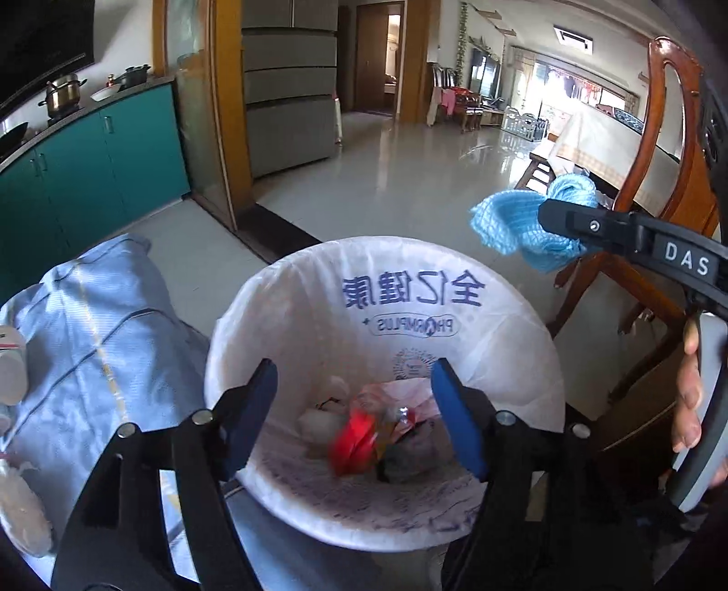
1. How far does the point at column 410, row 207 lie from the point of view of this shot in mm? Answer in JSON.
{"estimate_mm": 1442}
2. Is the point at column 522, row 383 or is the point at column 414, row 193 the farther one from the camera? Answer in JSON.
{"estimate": "point at column 414, row 193"}
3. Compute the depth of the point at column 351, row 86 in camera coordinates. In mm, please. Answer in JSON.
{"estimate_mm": 3562}
